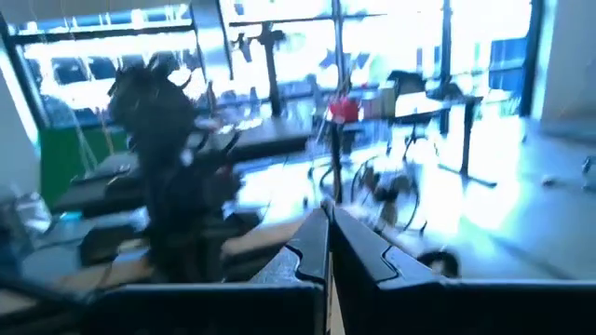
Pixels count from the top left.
In camera coordinates, pixel (x=65, y=153) has a depth of 7.1 feet.
The depth of pixel (x=580, y=134) is 12.4 feet.
From the lens, pixel (x=574, y=77) is about 13.4 feet away.
Of pixel (x=295, y=103) and pixel (x=143, y=112), the shallower in depth is pixel (x=143, y=112).
The 3D distance between pixel (x=468, y=111) and pixel (x=580, y=134) comes to 7.0 feet.
Pixel (x=49, y=52) has a depth from the camera of 8.7 feet.
In the real scene, pixel (x=574, y=77) and pixel (x=143, y=112) are separated by 18.2 feet, point to point.
